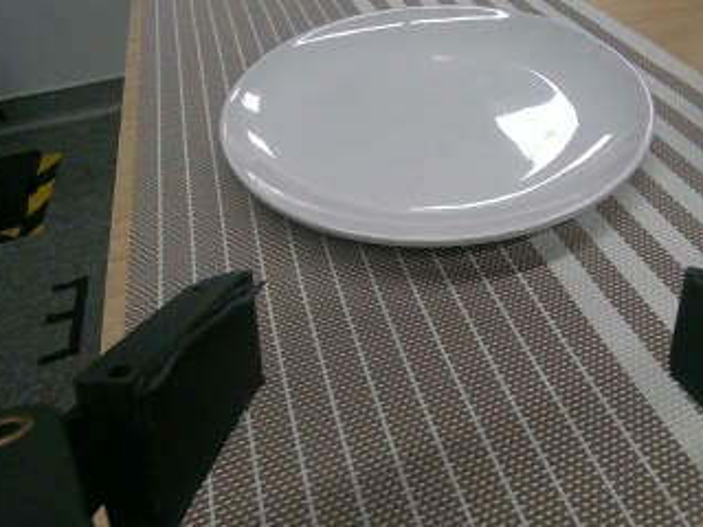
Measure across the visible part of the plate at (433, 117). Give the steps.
Real span ≈ 19.0 cm
Edges: (220, 126), (653, 126)
Span in the image = 653 - 220 = 433 px
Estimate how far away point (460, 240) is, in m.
0.17
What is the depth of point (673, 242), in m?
0.18
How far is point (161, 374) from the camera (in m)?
0.06
